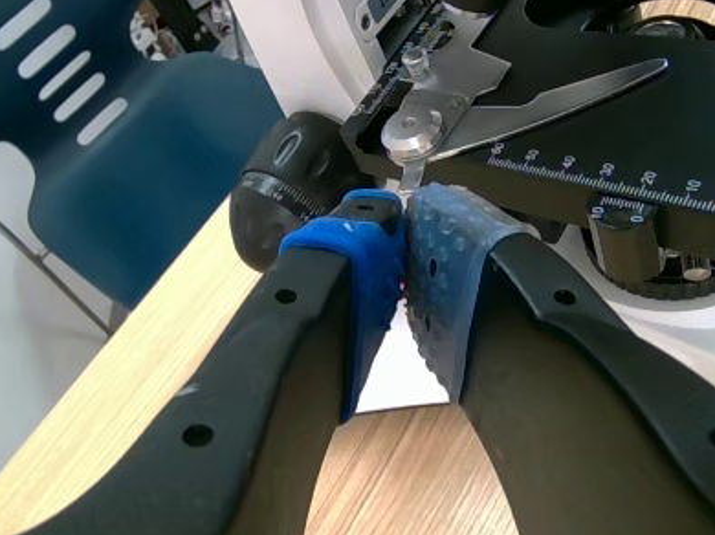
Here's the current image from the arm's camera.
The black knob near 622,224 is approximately 13 millimeters in width.
